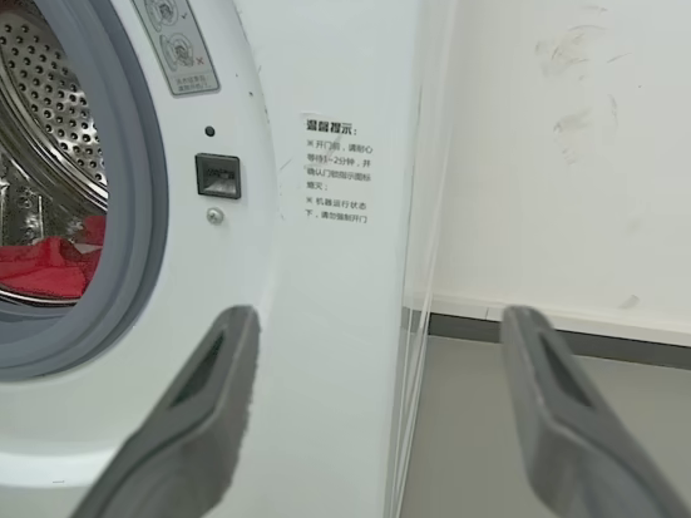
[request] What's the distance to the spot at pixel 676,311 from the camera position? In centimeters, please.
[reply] The spot at pixel 676,311 sits about 90.2 centimeters away.
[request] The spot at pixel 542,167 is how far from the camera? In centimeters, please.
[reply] I'd estimate 85.7 centimeters.
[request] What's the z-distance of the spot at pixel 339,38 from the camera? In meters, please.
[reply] Depth: 0.251 meters.
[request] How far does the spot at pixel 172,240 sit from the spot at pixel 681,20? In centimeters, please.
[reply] Estimated: 69.7 centimeters.
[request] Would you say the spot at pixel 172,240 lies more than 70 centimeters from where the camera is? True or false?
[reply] false
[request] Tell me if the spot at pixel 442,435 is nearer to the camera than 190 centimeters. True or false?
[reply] true
